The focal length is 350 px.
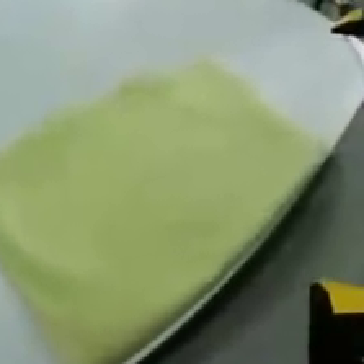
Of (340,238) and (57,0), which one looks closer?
(340,238)

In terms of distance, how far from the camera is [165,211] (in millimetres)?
310

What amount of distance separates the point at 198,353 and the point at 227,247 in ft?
0.322

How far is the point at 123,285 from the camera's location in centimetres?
25.8

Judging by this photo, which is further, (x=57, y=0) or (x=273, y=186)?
(x=57, y=0)

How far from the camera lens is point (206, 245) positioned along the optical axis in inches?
11.82

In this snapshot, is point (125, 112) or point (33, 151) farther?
point (125, 112)

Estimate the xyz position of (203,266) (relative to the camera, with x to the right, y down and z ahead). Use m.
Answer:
(0.020, 0.071, 0.288)

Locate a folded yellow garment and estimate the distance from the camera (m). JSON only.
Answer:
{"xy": [131, 191], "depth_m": 0.311}

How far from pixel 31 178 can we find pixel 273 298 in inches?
9.46

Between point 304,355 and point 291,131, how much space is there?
0.267 m

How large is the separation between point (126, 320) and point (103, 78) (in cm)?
28.1

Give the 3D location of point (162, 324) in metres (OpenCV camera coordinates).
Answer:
(-0.011, 0.108, 0.248)

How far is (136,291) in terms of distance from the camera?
0.847 ft

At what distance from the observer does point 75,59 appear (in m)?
0.408

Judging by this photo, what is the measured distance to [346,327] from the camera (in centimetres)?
8.4

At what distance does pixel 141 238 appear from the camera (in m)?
0.286

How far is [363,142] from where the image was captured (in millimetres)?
468
